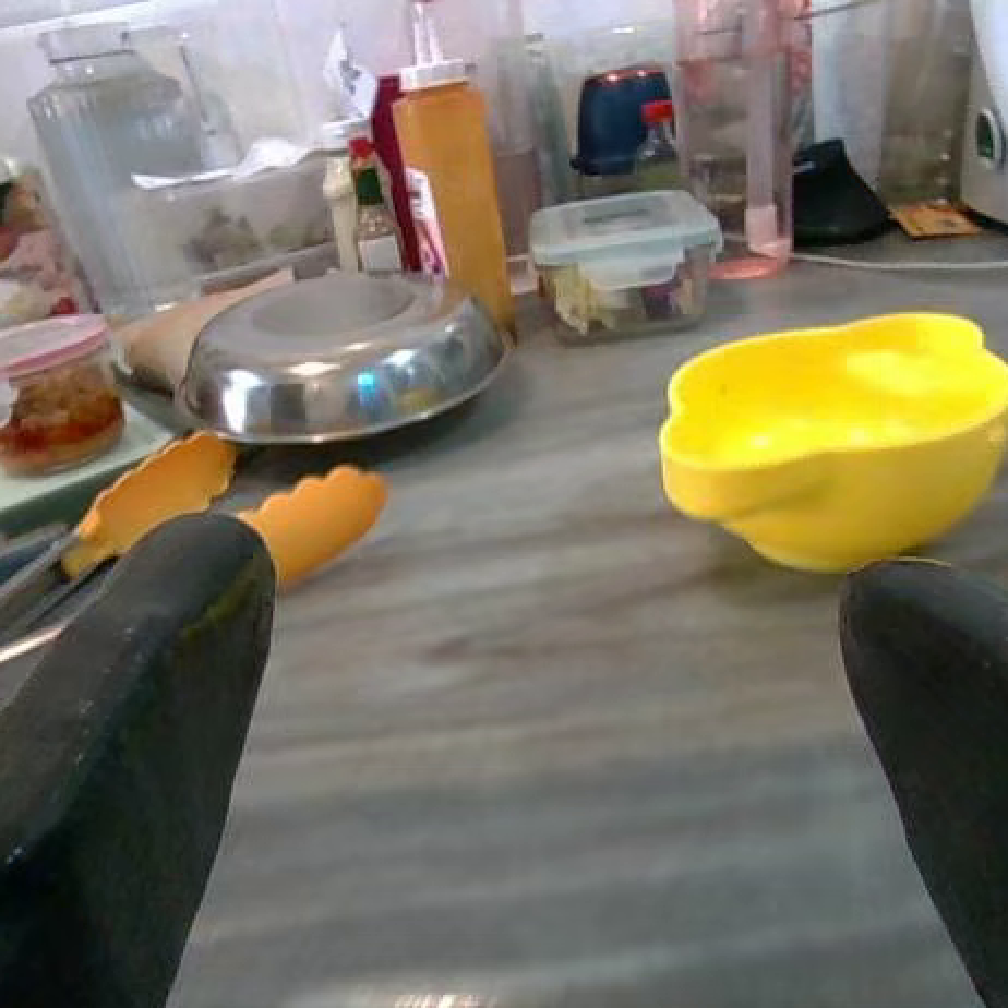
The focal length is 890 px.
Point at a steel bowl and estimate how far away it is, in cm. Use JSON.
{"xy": [339, 354], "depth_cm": 41.6}
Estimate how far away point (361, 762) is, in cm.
24.6
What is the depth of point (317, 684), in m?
0.280
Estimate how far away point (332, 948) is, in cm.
19.5
